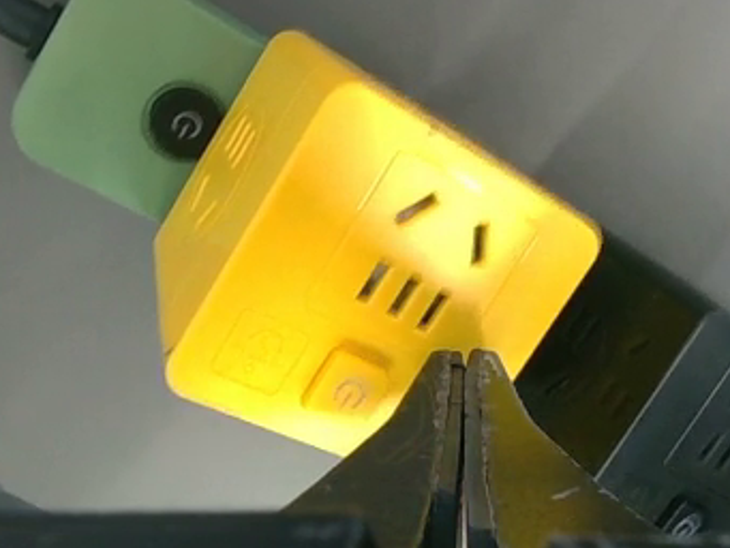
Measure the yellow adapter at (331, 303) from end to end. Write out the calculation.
Actual size ≈ 5.9 cm
Edges: (254, 422), (446, 128)
Apparent size = √((446 − 254)² + (422 − 128)²) = 351 px
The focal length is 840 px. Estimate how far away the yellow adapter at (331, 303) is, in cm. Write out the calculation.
Depth = focal length × actual size / apparent size = 840 × 5.9 / 351 = 14.1 cm
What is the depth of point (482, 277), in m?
0.148
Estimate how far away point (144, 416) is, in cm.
23.1
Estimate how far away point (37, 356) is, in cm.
21.5
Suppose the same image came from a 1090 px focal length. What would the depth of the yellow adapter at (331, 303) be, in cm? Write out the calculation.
Depth = focal length × actual size / apparent size = 1090 × 5.9 / 351 = 18.3 cm
